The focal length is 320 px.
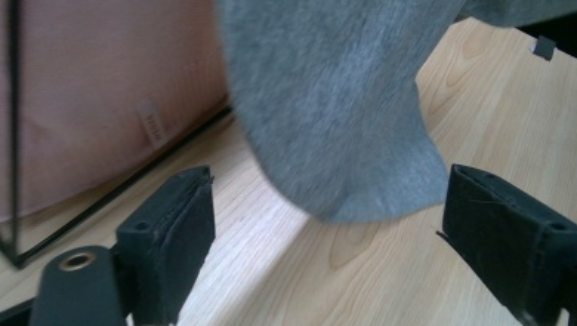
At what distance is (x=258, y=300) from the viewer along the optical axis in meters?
0.167

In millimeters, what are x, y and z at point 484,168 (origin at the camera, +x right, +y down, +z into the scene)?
(154, 4, 248)

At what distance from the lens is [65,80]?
134mm

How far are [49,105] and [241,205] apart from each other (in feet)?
0.349

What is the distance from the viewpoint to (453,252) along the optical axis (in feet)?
0.656

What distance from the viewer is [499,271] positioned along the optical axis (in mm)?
73

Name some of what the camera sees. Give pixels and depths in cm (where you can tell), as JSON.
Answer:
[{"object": "grey beanie", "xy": [336, 100]}, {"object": "pink beanie", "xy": [92, 83], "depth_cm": 14.4}]

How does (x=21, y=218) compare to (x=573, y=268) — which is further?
(x=21, y=218)

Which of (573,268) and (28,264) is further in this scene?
(28,264)

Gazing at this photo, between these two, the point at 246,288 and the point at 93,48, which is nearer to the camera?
the point at 93,48

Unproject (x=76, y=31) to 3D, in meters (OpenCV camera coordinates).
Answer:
(-0.082, -0.050, 0.125)

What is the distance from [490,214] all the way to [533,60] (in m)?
0.376

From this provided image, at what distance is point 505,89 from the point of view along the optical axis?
0.310m

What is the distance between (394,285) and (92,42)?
0.629 feet

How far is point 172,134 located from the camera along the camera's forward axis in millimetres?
205

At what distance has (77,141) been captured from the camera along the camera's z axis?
0.156 metres

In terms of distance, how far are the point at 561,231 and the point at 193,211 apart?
8.0 cm

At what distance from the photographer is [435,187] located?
22.4cm
